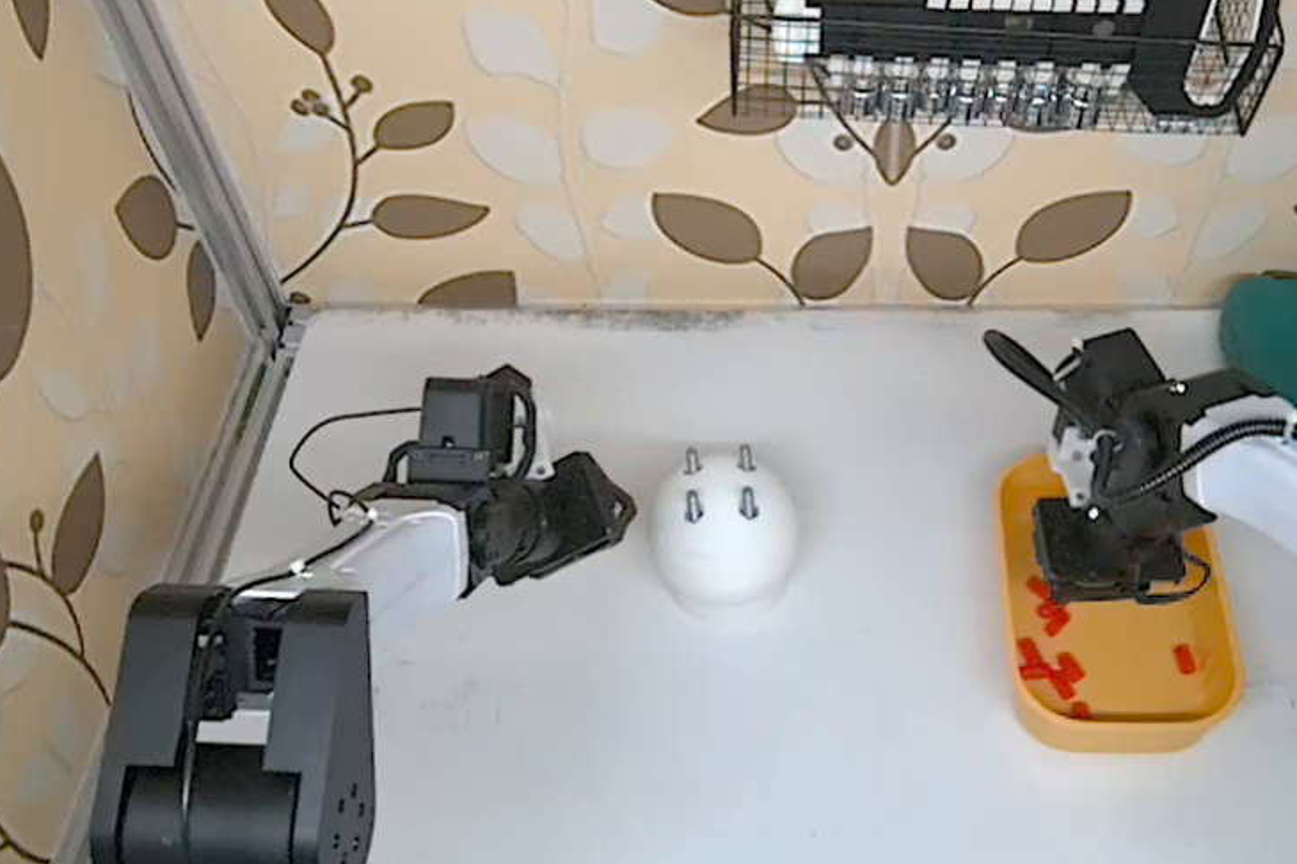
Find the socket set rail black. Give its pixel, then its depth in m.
(1072, 40), 0.848 m
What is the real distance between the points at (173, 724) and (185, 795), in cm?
5.1
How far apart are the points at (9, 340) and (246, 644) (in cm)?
49.7
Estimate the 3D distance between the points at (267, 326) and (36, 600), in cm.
40.0
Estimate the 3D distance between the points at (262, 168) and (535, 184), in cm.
24.3
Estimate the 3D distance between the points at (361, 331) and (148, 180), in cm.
22.3
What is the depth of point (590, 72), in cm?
105.5
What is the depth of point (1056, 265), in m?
1.220
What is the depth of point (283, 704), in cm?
51.8
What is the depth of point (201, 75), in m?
1.075
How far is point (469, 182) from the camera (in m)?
1.141
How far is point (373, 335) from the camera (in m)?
1.233
